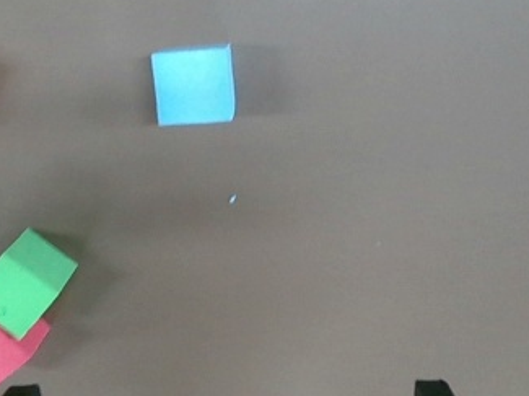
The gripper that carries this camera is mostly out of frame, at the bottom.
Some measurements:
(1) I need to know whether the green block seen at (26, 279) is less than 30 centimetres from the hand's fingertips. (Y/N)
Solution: N
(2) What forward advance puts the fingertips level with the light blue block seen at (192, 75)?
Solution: about 0.356 metres
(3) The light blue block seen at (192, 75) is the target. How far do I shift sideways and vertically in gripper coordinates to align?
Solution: left 0.048 metres, up 0.090 metres
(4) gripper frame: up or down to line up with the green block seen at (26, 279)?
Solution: down
